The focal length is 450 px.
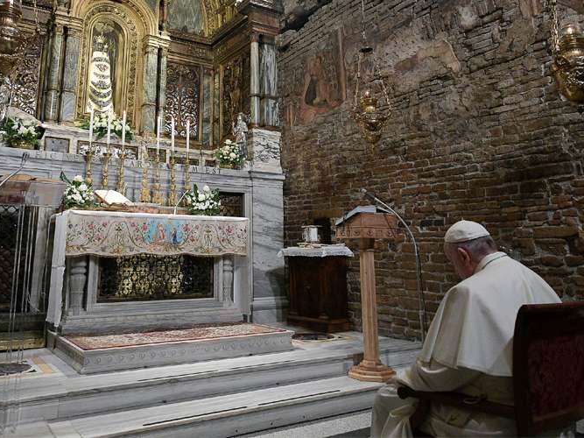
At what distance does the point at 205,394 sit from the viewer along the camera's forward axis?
4.21m

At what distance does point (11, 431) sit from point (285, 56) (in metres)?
8.11

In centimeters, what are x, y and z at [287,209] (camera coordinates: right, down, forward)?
(-8, -18, 888)

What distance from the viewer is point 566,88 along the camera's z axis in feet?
13.7

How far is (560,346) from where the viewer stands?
208 cm

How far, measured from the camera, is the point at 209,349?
16.3ft

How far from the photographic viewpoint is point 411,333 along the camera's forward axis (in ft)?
20.8

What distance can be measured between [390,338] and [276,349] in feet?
6.81

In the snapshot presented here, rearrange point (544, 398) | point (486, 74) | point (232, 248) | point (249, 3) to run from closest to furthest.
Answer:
point (544, 398) → point (486, 74) → point (232, 248) → point (249, 3)

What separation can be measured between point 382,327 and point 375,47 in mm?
4522

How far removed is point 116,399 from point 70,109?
281 inches

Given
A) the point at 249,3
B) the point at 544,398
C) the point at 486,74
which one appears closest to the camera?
the point at 544,398

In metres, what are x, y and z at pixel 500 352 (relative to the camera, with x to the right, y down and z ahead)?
(0.95, 0.61, 2.01)

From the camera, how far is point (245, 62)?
31.6ft

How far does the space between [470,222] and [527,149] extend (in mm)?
3132

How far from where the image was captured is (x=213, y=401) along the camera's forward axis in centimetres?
402

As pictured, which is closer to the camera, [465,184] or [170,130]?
[465,184]

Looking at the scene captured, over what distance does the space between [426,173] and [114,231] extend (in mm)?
4286

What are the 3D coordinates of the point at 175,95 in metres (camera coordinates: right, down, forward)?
(-2.69, -2.85, 10.40)

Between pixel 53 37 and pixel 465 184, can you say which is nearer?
pixel 465 184

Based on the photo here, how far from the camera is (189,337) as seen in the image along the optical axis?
205 inches

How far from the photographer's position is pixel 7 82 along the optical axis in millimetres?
7948

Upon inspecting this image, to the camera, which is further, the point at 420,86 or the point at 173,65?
the point at 173,65
